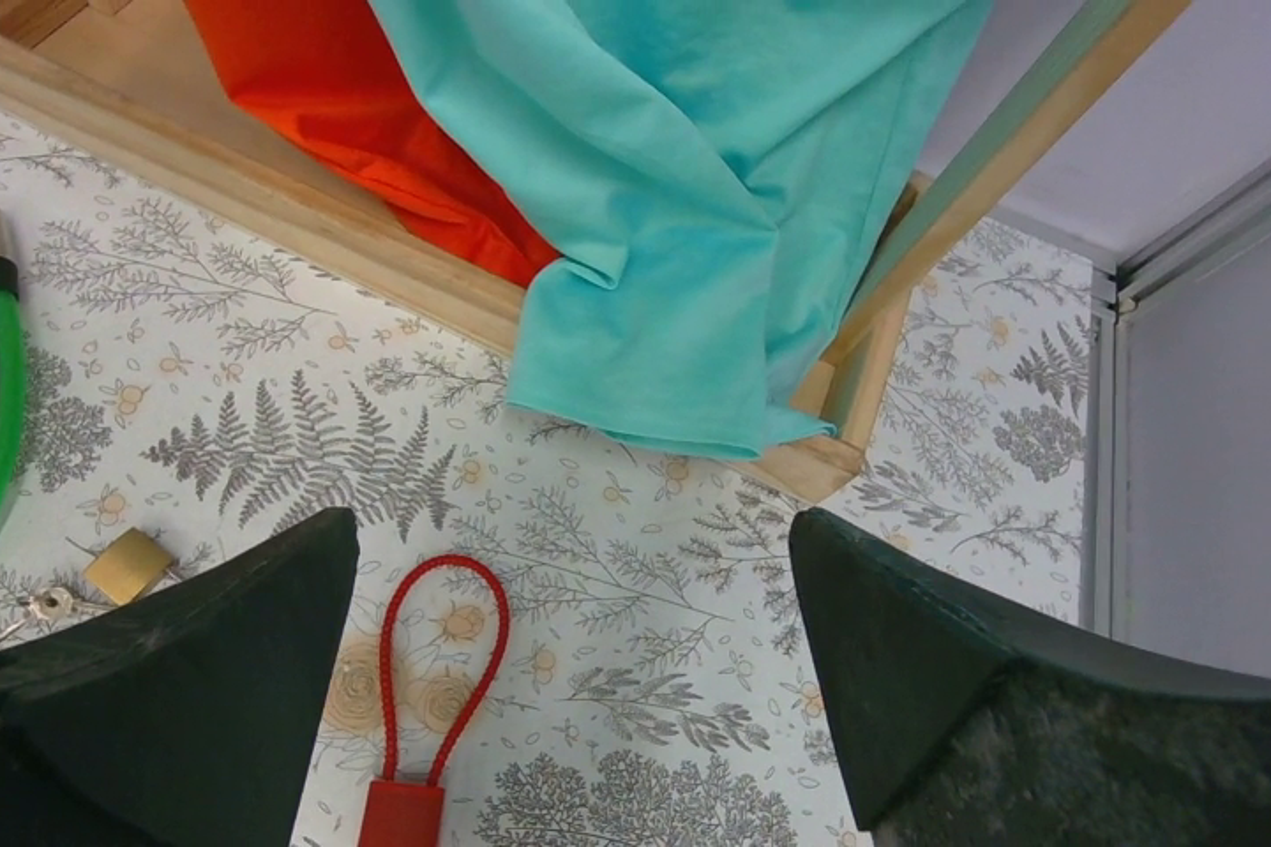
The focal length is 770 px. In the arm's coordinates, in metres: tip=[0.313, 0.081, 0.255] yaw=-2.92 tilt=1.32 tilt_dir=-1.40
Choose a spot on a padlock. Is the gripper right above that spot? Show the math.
Padlock: pixel (131, 565)
Spot straight below the gripper: (488, 682)
Offset right in the image ≈ -0.168 m
Offset up in the image ≈ 0.047 m
Image right, in the arm's axes = (cos(yaw), sin(yaw)) = (cos(-2.92), sin(-2.92)) = (-0.976, -0.220)
Image up, in the arm's axes = (-sin(yaw), cos(yaw)) = (0.220, -0.976)
Move = offset right × image right + offset up × image up = -0.168 × (-0.976, -0.220) + 0.047 × (0.220, -0.976) = (0.174, -0.009) m
Target = tip + move = (0.313, 0.081) + (0.174, -0.009) = (0.487, 0.072) m
Length of the move = √(0.174² + (-0.009)²) = 0.174 m
Lined up (within 0.02 m)? 0.174 ≥ 0.02, so no
